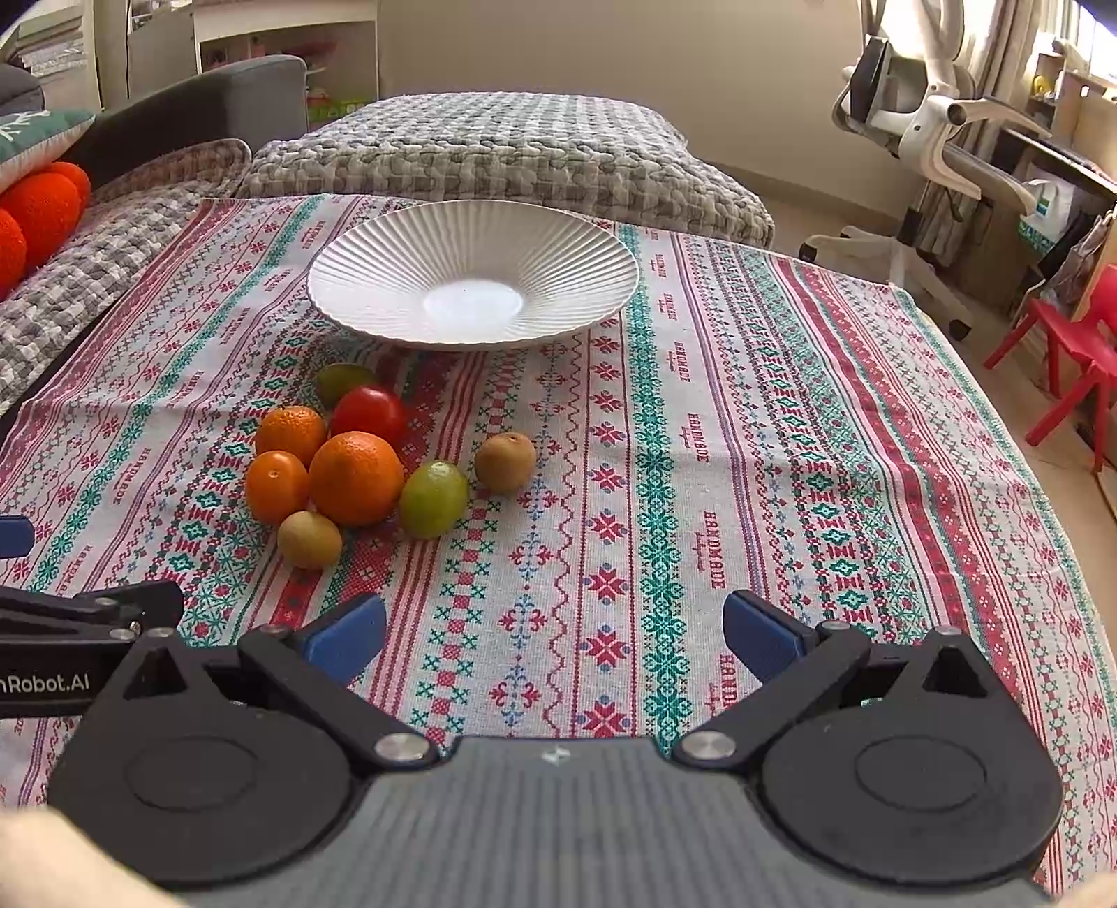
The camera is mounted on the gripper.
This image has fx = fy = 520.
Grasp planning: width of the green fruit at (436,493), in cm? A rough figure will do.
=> 3
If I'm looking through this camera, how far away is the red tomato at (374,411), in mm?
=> 227
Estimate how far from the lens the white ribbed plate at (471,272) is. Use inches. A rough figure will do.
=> 14
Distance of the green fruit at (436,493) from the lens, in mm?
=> 206
